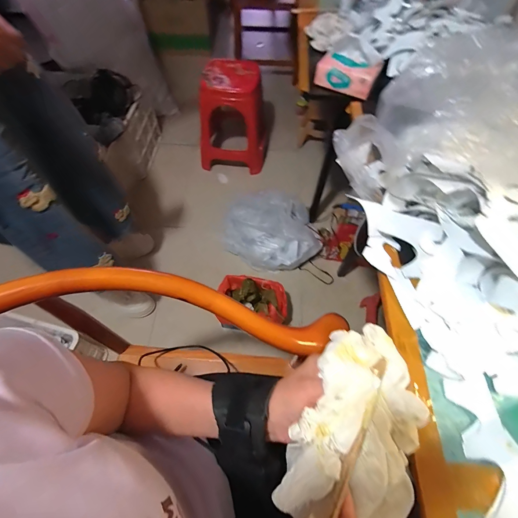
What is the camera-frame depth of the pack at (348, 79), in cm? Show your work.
Opposite edges: (317, 63), (374, 82)
Actual size across the view: about 14.0 cm
Apparent size = sqrt((374 - 317)^2 + (82 - 63)^2) = 60 px
Focal length: about 280 px
Distance = focal length * actual size / apparent size = 280 * 14.0 / 60 = 65.3 cm
